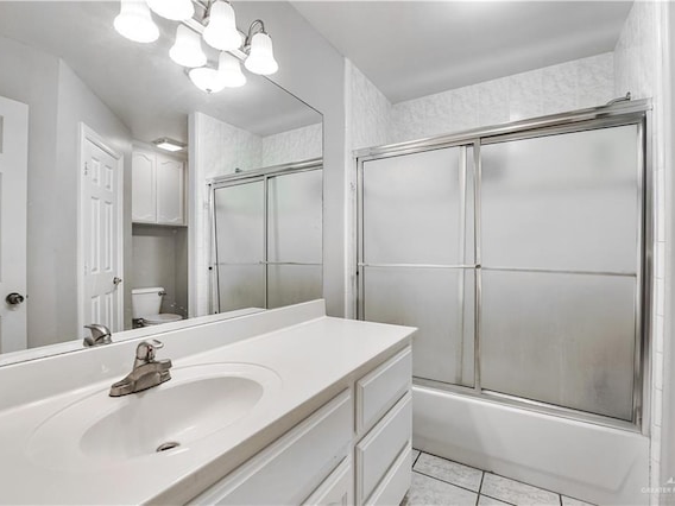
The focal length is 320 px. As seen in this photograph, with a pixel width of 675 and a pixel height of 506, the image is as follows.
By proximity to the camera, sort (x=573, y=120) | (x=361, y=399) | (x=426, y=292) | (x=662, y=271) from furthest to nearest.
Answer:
(x=426, y=292) → (x=573, y=120) → (x=662, y=271) → (x=361, y=399)

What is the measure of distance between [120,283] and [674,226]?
206 centimetres

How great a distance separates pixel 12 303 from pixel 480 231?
78.1 inches

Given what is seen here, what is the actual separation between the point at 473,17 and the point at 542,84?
87 cm

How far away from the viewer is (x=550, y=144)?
1.68m

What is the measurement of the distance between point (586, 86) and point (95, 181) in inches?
113

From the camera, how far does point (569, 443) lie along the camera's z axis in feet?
5.12

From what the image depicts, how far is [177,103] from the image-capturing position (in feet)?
3.77

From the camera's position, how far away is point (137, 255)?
1.03 m

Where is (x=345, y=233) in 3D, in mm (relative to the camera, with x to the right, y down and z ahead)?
(48, -133, 2155)

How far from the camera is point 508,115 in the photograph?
7.96ft

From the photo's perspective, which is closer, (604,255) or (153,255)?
(153,255)

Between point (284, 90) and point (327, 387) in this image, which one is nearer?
point (327, 387)

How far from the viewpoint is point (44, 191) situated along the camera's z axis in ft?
2.60

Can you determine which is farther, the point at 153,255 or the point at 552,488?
the point at 552,488

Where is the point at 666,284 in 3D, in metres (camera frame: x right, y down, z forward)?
(1.33, 0.13, 1.32)

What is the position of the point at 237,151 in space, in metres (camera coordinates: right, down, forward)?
(-0.45, -0.46, 1.41)

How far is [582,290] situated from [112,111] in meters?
2.11

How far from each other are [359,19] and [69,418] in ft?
7.14

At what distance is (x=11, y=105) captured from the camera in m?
0.74

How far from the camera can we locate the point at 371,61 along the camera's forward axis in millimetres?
2221

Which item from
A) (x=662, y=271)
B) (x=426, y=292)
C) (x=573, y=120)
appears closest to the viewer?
(x=662, y=271)

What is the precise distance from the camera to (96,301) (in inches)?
36.2
